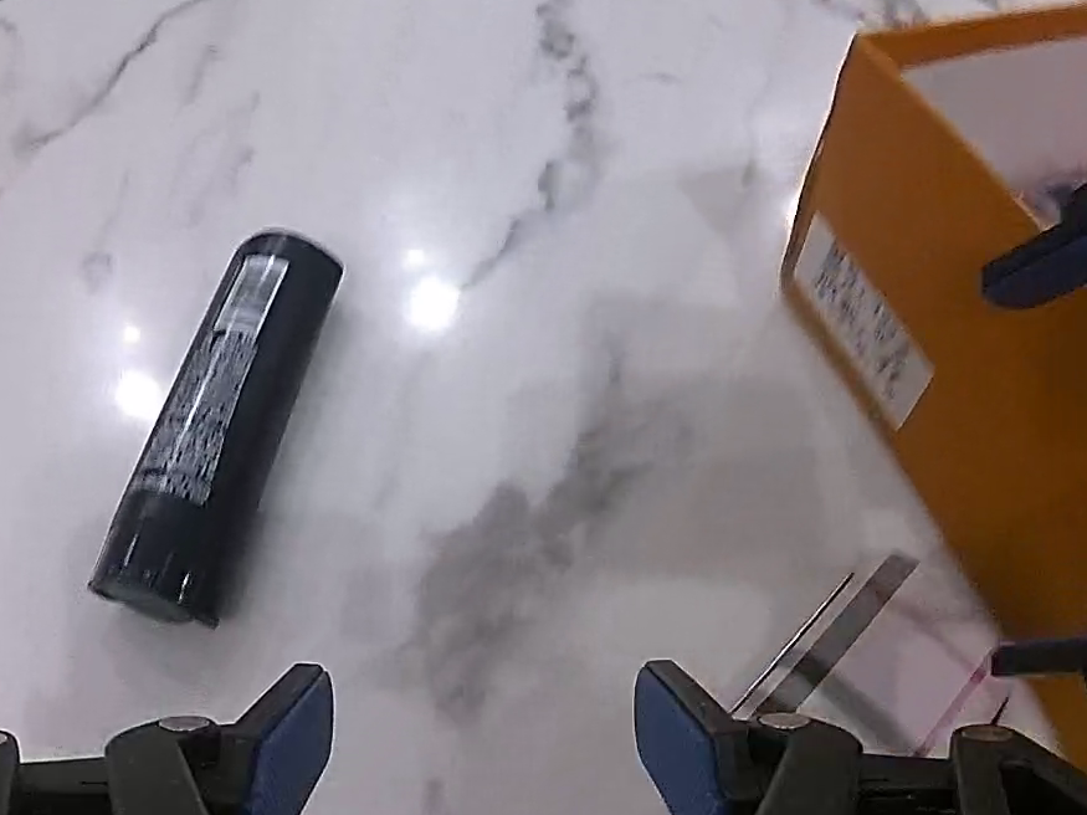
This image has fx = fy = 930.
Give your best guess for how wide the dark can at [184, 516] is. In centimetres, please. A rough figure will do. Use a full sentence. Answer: The dark can at [184, 516] is approximately 4 cm in width.
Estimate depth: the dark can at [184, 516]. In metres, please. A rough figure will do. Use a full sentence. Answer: The camera sees the dark can at [184, 516] at a depth of 0.25 m.
